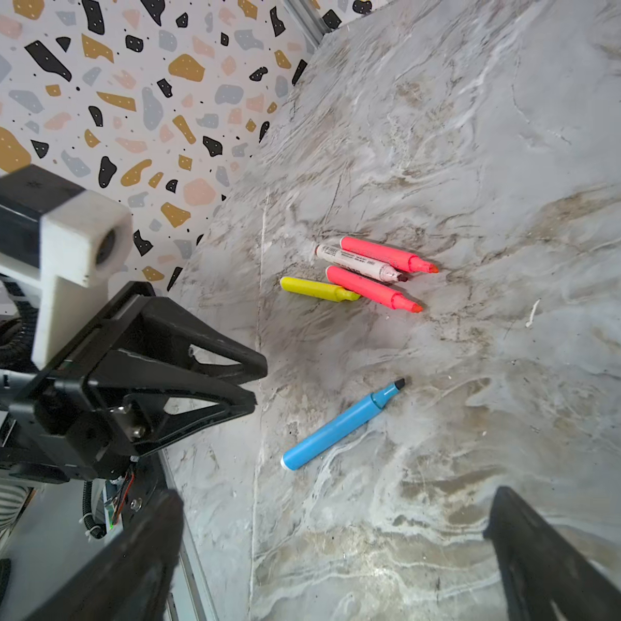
Only counting the approach direction, the blue pen seen at column 340, row 425 is forward of the fingertip plane by 13.9 centimeters.
I need to move sideways to line up with the blue pen seen at column 340, row 425, and the move is 0.5 centimeters to the right.
